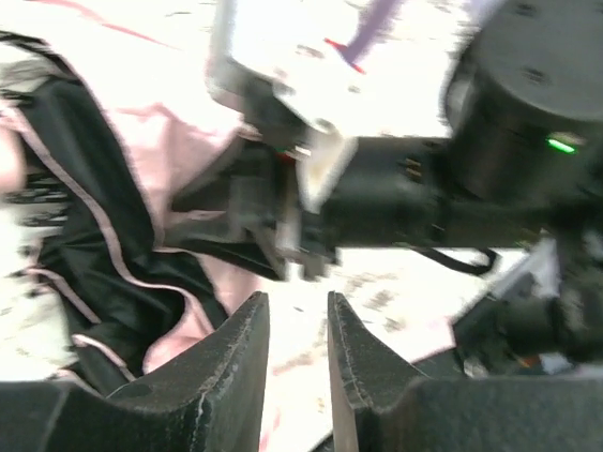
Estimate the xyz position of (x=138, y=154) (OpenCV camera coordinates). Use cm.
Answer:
(-8.4, -3.7, 24.5)

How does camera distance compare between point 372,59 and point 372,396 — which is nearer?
point 372,396

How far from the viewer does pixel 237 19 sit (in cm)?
13.3

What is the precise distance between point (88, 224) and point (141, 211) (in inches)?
1.08

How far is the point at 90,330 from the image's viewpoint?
9.81 inches

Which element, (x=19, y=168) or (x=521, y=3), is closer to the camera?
(x=521, y=3)

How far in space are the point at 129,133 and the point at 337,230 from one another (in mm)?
119

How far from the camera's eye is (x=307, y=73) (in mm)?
141

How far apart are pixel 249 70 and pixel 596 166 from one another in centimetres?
13.3

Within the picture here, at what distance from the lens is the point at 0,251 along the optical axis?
0.257m

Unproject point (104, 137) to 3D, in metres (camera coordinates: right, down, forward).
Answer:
(-0.101, -0.045, 0.242)

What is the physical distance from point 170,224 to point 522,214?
18.3 centimetres

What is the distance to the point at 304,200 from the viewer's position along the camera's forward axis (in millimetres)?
186

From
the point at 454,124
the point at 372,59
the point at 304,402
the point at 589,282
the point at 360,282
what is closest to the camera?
the point at 454,124

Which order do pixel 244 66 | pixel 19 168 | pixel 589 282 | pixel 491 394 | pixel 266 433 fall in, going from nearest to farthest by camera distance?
pixel 491 394 < pixel 244 66 < pixel 589 282 < pixel 19 168 < pixel 266 433

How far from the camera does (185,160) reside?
267 mm

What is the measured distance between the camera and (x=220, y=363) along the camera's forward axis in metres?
0.088

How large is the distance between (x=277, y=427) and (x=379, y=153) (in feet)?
0.702

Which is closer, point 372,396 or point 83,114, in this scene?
point 372,396

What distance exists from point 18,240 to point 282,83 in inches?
8.12

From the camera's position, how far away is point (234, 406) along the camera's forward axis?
8.4cm

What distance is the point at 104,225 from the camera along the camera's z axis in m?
0.241

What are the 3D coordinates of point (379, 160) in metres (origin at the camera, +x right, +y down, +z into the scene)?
(0.035, -0.029, 0.207)
